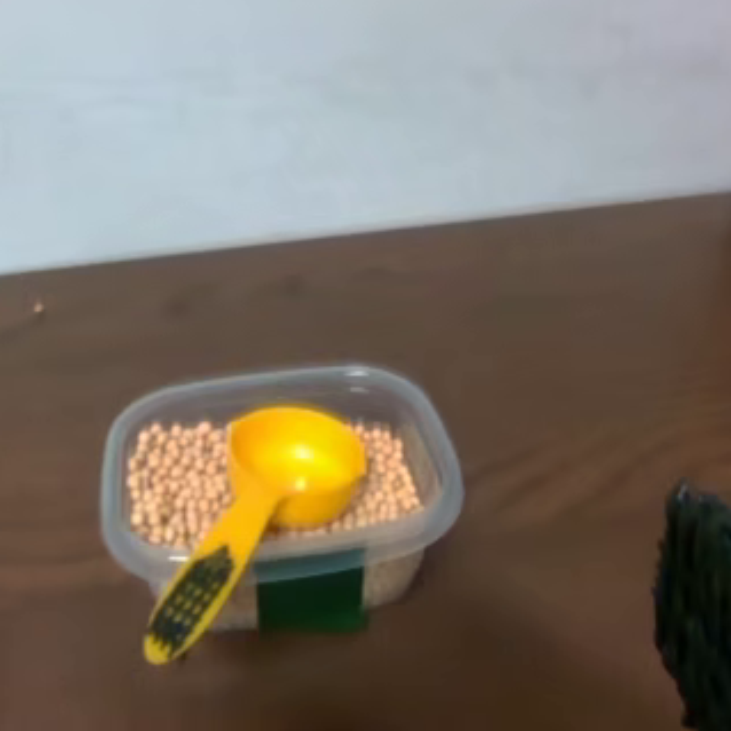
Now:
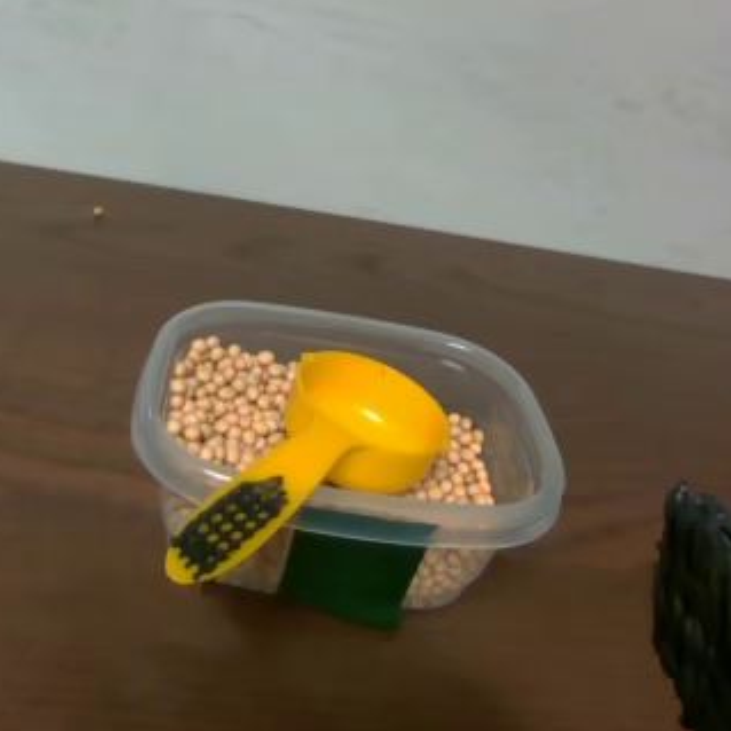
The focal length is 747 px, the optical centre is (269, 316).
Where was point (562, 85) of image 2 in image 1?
[420, 80]
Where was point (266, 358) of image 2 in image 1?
[205, 428]
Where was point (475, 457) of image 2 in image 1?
[399, 463]
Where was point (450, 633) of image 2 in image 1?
[410, 616]
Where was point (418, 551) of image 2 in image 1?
[357, 570]
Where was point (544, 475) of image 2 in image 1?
[444, 474]
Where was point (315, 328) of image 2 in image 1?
[238, 391]
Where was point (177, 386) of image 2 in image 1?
[133, 481]
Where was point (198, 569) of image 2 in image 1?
[170, 648]
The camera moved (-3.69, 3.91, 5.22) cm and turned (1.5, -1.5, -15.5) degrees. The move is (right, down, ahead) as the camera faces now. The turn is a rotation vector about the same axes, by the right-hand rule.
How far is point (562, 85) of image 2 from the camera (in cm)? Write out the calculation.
Same point in image 1: (420, 80)
Lens distortion: small
Corrected for the turn = (420, 80) rotated by (-1.5, 1.5, 15.5) degrees = (494, 151)
Shift in x = 494 - 562 = -68 px
Pixels from centre = 494 - 269 = 225 px
Depth = (focal length × move right - pixels from centre × move ahead) / shift = (747 × (-3.69) - 225 × 5.22) / (-68) = (-2756.43 - 1174.5) / (-68) = -3930.93 / (-68) = 57.8 cm
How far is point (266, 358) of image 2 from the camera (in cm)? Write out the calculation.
Same point in image 1: (205, 428)
Lens distortion: small
Corrected for the turn = (205, 428) rotated by (-1.5, 1.5, 15.5) degrees = (194, 429)
Shift in x = 194 - 266 = -72 px
Pixels from centre = 194 - 269 = -75 px
Depth = (focal length × move right - pixels from centre × move ahead) / shift = (747 × (-3.69) - (-75) × 5.22) / (-72) = (-2756.43 - (-391.5)) / (-72) = -2364.93 / (-72) = 32.8 cm
